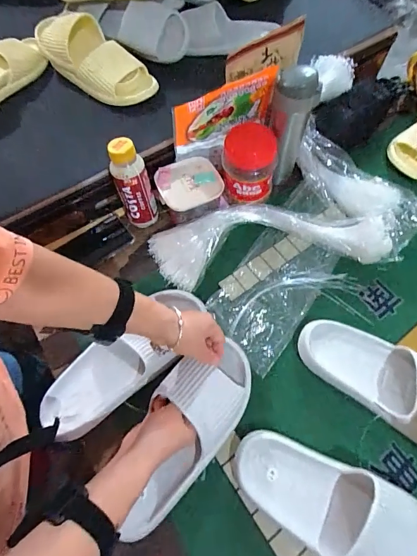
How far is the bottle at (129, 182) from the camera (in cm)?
61.3
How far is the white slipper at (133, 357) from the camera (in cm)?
50.5
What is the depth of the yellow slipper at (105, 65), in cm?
69.6
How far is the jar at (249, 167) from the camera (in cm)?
62.6
